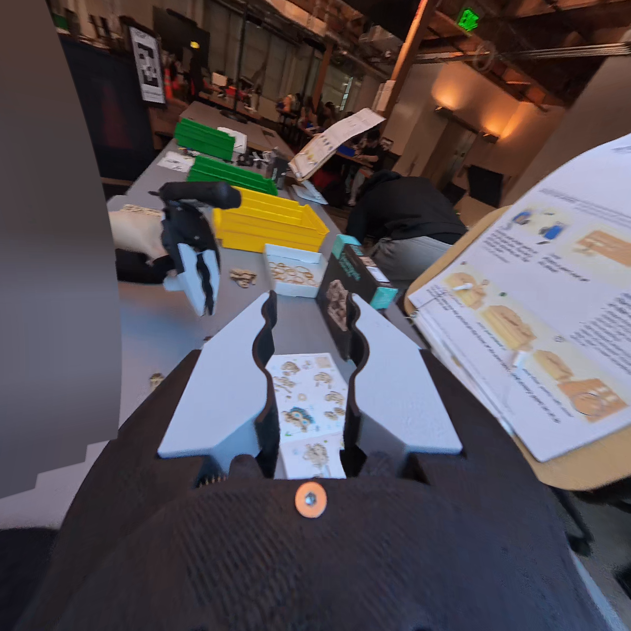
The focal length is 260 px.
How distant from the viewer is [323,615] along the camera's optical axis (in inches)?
1.49

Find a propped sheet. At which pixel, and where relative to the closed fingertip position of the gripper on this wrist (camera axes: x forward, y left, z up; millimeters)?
(546, 307), offset (170, -283, -3)

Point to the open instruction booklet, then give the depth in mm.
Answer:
[307,403], 403 mm

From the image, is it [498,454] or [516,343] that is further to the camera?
[516,343]

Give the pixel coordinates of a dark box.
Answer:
(355,283)

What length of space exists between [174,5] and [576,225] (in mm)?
7714

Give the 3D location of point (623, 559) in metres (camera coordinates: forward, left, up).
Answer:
(1.224, -1.425, -1.127)

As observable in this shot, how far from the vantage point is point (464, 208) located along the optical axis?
206.5 centimetres

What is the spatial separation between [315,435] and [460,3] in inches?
249.84

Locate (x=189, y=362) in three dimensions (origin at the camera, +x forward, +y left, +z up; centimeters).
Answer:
(8.8, 4.2, -1.6)

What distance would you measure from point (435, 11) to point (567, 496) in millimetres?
6270

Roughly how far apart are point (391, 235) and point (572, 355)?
105.4cm

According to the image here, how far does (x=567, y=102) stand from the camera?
14.797 ft

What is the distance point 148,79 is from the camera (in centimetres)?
133.9

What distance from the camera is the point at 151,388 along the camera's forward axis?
35.1cm

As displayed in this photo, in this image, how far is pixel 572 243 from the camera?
12.85 inches

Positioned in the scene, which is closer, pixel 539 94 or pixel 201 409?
pixel 201 409

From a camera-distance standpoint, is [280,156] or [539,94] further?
[539,94]

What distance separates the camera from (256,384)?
7.9 centimetres

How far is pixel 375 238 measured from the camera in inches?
55.97
